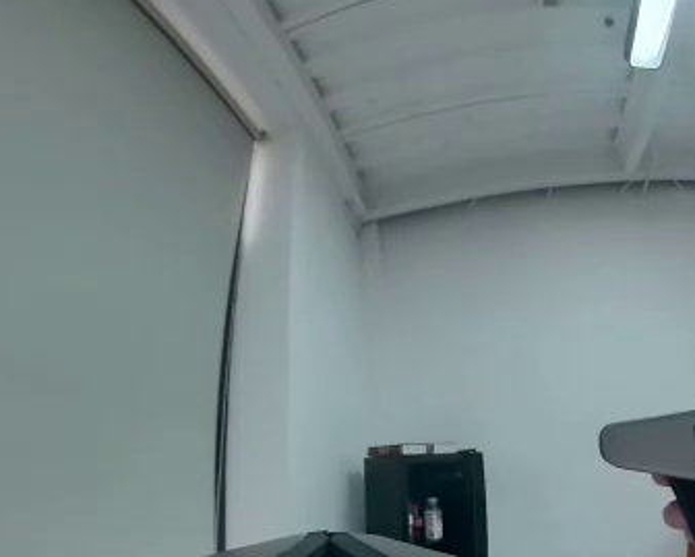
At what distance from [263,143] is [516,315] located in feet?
6.037

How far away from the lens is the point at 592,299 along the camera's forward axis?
183.2 cm

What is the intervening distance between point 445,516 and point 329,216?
5.649ft

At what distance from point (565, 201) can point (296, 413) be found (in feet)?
8.259

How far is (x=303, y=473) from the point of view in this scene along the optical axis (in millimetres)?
888

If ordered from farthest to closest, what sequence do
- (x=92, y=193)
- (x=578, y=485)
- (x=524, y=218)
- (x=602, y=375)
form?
(x=524, y=218) → (x=602, y=375) → (x=578, y=485) → (x=92, y=193)

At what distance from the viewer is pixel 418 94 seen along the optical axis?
1.927m

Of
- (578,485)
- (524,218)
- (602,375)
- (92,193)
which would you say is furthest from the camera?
(524,218)

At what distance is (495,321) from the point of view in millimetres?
1965

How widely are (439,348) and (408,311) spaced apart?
1.161 ft

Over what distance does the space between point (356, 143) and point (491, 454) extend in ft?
7.275

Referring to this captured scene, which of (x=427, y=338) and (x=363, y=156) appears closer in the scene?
(x=427, y=338)

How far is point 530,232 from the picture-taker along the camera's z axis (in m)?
2.214

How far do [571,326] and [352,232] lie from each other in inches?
64.27

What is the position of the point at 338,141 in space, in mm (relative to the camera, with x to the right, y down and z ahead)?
(-55, -899, 2086)

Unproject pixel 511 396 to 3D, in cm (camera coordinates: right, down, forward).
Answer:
(102.0, 66.5, 168.8)

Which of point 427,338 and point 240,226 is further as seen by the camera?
point 427,338

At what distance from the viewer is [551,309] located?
6.195 ft

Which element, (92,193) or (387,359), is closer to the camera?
(92,193)

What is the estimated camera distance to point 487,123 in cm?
208.7

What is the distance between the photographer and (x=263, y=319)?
1120 millimetres

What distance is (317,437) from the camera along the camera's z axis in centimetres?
107.8

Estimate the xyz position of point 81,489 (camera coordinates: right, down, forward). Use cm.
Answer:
(-59.1, 41.5, 43.6)
